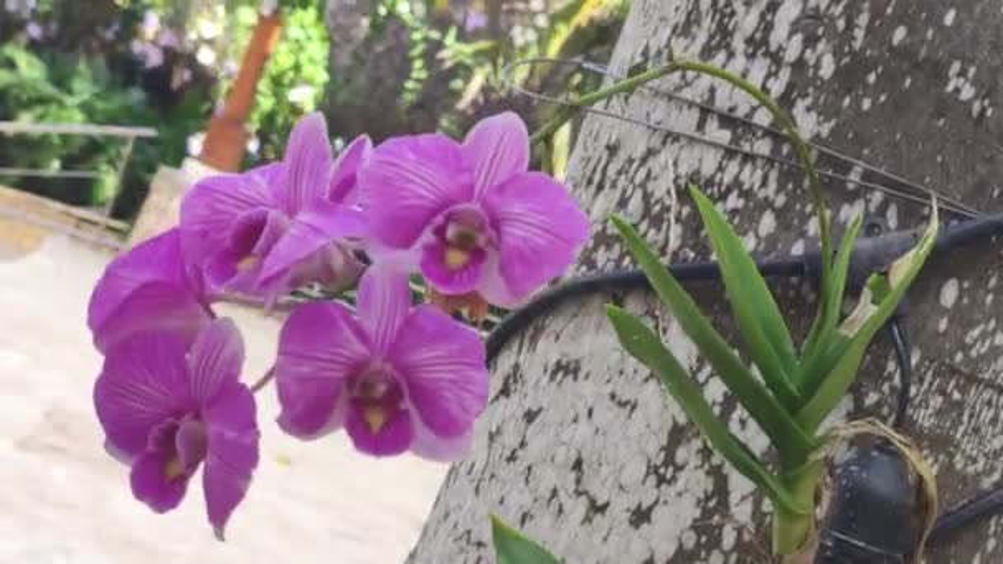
Measured across, the green stem @ column 748, row 89 comes to 0.4 centimeters.
Measured end to end, the green leaf @ column 720, row 352 is approximately 11.2 centimeters.
The overall length of the cluster of purple orchids @ column 325, row 340 works out to 16.7 centimeters.
Between the cluster of purple orchids @ column 325, row 340 and the green leaf @ column 720, row 352, the one lying at greater depth is the green leaf.
The width of the purple orchid flower @ column 472, row 211 is 7.4 centimeters.
The direct distance between the black hose @ column 624, row 284 and the green stem @ column 748, row 89 works out to 15.1 centimeters.
